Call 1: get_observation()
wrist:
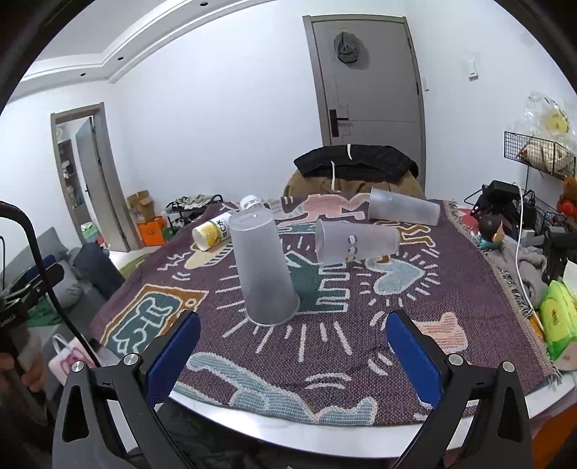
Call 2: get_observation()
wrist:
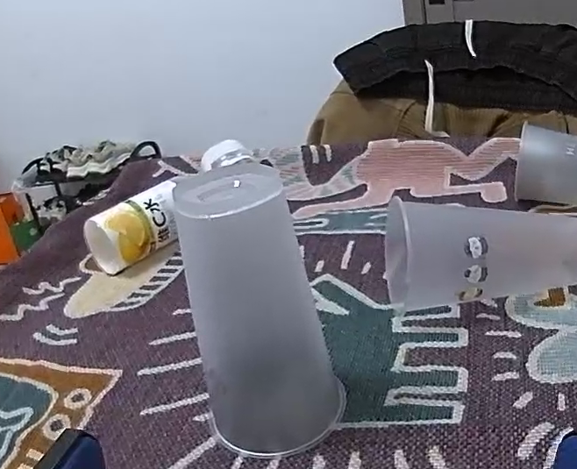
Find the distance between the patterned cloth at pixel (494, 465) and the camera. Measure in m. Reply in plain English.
The distance between the lens and the patterned cloth at pixel (494, 465) is 0.25 meters.
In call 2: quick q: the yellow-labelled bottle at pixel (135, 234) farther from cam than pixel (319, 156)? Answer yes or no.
no
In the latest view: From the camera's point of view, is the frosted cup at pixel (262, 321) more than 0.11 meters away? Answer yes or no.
yes
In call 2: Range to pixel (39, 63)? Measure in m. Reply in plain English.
Pixel (39, 63) lies at roughly 2.17 meters from the camera.
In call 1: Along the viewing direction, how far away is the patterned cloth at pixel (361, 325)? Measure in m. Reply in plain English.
Looking through the camera, the patterned cloth at pixel (361, 325) is about 0.28 meters away.
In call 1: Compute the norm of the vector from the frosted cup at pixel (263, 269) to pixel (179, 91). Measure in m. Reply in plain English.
The straight-line distance between the frosted cup at pixel (263, 269) and pixel (179, 91) is 2.33 meters.
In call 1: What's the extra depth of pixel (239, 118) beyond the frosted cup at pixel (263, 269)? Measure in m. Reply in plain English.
Pixel (239, 118) is farther from the camera than the frosted cup at pixel (263, 269) by 1.43 meters.
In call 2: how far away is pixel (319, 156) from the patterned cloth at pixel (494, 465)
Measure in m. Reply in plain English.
As the crow flies, the patterned cloth at pixel (494, 465) to pixel (319, 156) is 0.50 meters.
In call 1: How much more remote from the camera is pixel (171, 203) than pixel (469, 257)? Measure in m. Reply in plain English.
With pixel (469, 257) set to zero depth, pixel (171, 203) sits at 1.74 meters.
